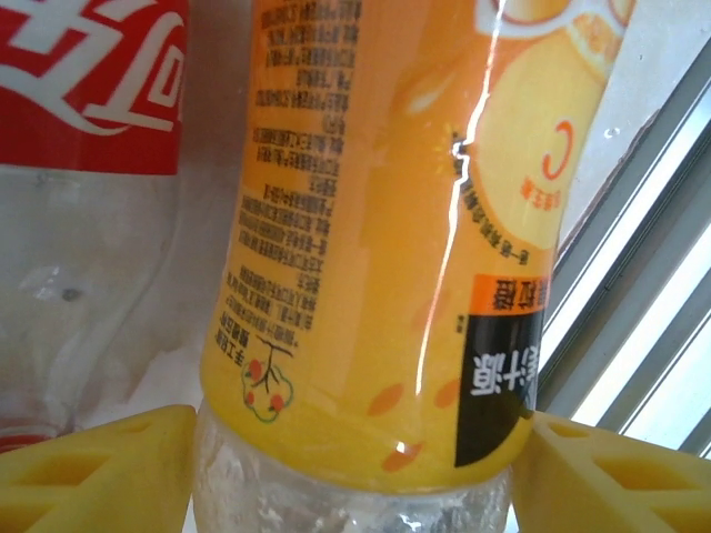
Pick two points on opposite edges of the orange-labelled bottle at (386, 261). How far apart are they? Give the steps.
Actual span ≈ 5.2 cm
Opposite edges: (231, 239), (548, 285)
Span in the image = √((548 - 231)² + (285 - 239)²) = 320 px
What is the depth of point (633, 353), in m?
0.13
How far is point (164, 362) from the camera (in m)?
0.12
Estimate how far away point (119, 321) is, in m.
0.11
